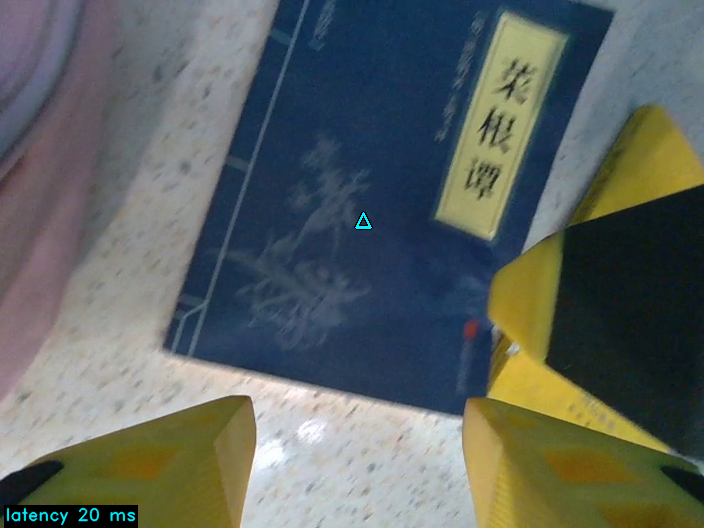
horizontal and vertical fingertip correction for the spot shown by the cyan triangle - right by 0 centimeters and up by 1 centimeter
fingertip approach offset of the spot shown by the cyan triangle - 9 centimeters
